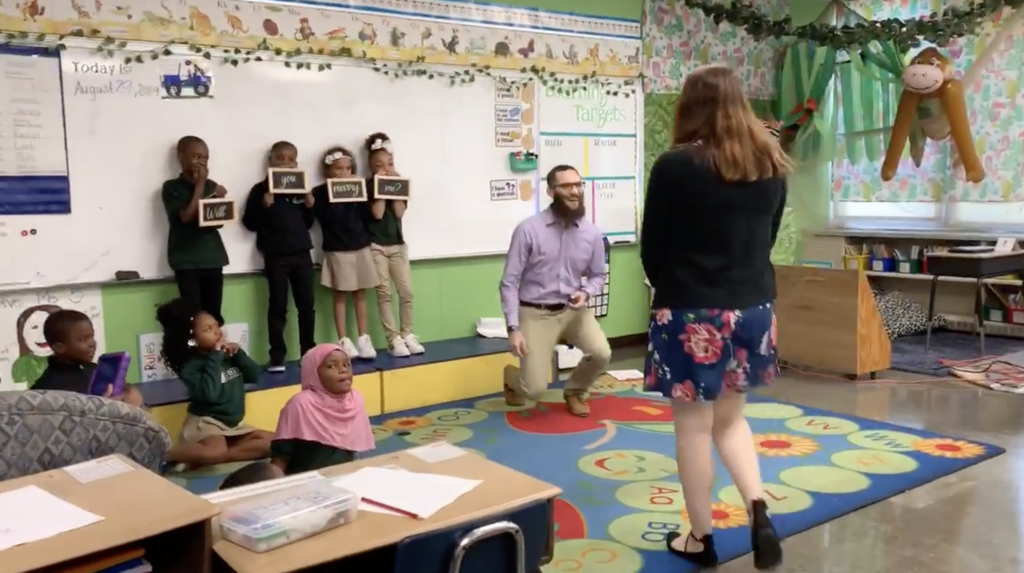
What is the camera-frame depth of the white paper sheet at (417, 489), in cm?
170.6
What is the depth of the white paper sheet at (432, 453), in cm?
196.0
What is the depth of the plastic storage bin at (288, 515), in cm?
150.8
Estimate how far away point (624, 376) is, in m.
5.09
